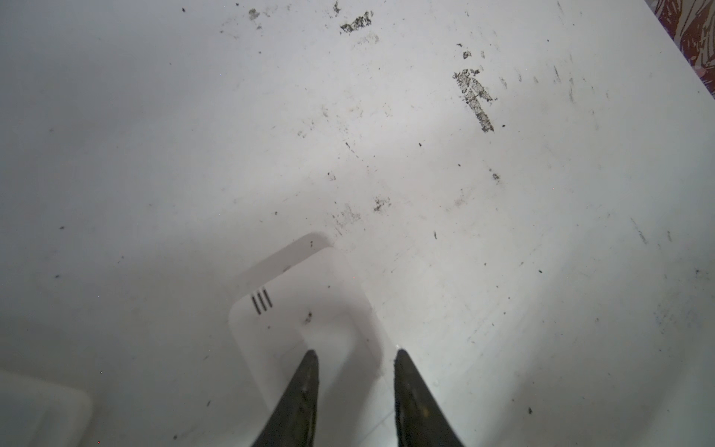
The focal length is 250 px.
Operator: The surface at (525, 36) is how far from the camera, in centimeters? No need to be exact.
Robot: 20 centimeters from the camera.
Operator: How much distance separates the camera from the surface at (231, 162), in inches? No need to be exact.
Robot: Its depth is about 5 inches.
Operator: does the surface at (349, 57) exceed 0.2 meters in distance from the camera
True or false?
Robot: False.
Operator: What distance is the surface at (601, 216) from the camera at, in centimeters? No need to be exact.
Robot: Estimated at 18 centimeters.
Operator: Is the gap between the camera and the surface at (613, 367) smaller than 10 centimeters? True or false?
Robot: False.
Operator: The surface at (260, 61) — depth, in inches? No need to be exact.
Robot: Looks like 5 inches.
